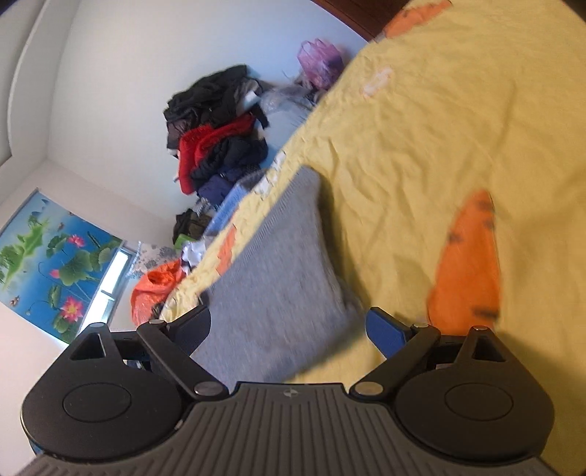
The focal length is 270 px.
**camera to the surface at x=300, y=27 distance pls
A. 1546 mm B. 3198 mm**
A

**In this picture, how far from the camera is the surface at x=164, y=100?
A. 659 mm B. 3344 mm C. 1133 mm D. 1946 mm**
D

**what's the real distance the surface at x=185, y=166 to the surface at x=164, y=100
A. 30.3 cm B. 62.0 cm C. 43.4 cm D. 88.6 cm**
D

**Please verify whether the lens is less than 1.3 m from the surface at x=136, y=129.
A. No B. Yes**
A

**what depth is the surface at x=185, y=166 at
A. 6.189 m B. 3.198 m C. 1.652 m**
C

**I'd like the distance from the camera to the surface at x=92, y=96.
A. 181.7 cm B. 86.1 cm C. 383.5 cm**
A

